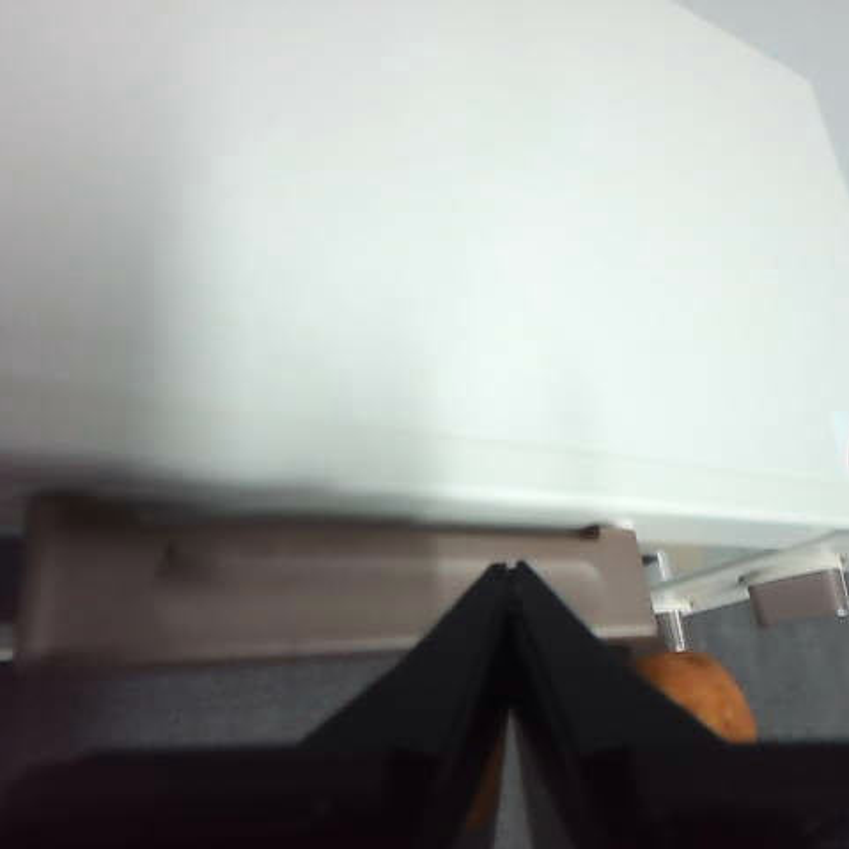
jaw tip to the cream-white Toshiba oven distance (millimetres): 81
